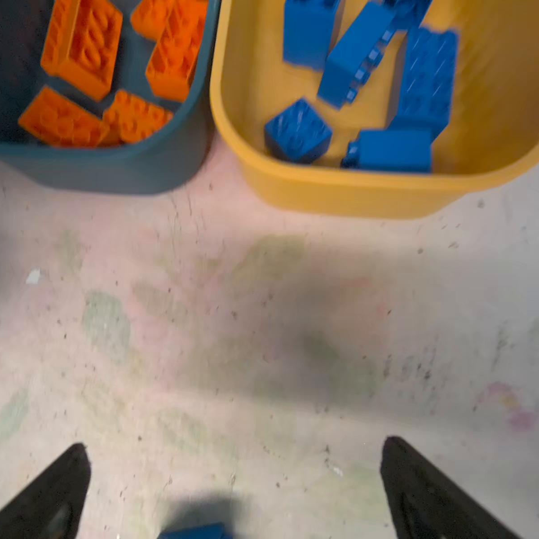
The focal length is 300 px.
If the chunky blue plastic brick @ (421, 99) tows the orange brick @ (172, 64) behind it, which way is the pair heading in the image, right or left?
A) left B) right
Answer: B
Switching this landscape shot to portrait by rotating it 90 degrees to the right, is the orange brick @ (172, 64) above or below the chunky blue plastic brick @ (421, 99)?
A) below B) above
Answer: B
